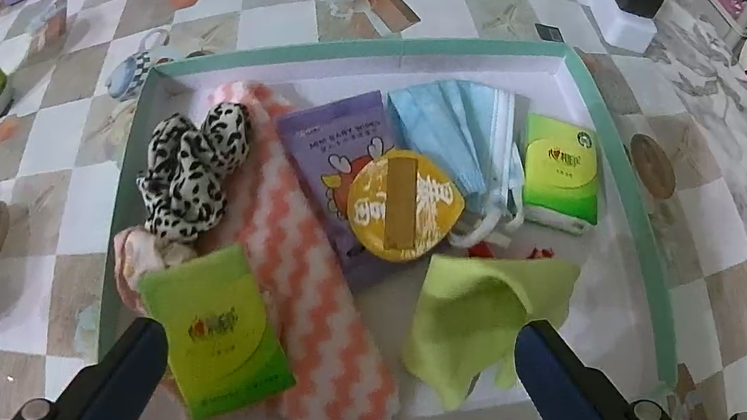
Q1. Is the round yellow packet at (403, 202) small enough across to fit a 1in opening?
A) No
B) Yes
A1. A

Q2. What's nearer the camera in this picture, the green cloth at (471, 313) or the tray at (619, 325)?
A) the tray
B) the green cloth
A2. B

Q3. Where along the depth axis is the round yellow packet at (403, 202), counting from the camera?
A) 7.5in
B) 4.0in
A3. A

